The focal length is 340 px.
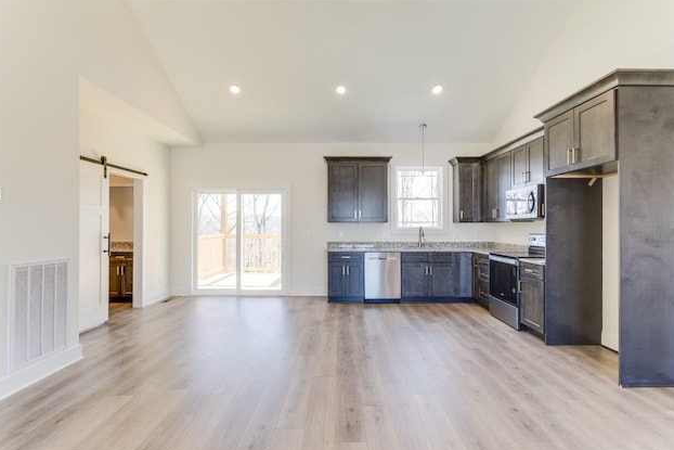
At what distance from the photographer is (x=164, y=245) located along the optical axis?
6.15 metres

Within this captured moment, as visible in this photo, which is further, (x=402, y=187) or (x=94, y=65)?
(x=402, y=187)

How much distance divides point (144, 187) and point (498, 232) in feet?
20.1

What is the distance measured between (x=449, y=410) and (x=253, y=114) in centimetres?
506

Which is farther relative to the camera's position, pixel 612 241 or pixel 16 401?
pixel 612 241

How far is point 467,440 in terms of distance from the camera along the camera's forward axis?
202 centimetres

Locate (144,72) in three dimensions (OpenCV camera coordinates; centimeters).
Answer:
(-250, -198, 444)

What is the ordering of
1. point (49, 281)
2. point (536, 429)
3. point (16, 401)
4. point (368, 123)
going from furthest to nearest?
1. point (368, 123)
2. point (49, 281)
3. point (16, 401)
4. point (536, 429)

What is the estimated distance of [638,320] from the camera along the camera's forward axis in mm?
2738

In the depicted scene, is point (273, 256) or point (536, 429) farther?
point (273, 256)

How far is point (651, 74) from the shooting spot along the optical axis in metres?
2.68

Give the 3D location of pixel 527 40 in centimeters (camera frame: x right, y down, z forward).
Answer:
(249, -241, 442)

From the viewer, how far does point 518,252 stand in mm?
5251

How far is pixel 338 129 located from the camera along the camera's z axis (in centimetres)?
603

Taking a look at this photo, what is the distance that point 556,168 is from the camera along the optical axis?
349cm

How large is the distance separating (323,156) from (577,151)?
4029 millimetres

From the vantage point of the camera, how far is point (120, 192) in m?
5.97

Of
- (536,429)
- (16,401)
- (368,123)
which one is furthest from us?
(368,123)

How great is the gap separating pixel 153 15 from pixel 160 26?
0.13 m

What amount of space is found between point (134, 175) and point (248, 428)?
181 inches

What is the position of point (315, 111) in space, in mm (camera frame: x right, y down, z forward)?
(-348, -1878, 5606)

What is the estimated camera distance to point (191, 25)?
14.0ft

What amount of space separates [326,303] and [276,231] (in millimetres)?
1651
